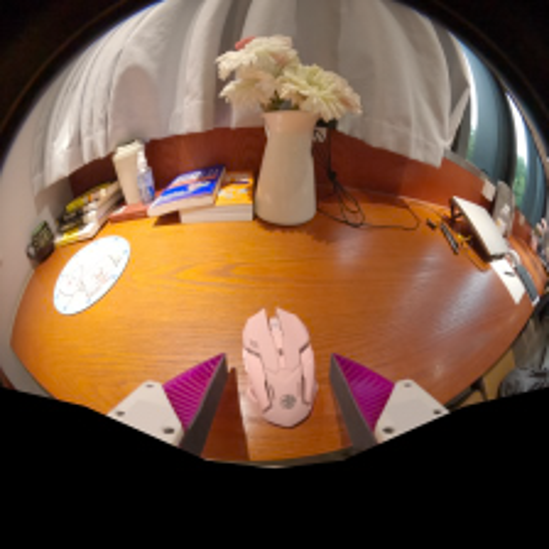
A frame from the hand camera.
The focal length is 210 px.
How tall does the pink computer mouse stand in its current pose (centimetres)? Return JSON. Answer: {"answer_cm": 4.1}
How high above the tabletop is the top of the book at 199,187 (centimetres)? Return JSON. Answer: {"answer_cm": 6.2}
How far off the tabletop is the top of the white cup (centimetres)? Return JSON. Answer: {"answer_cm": 18.1}
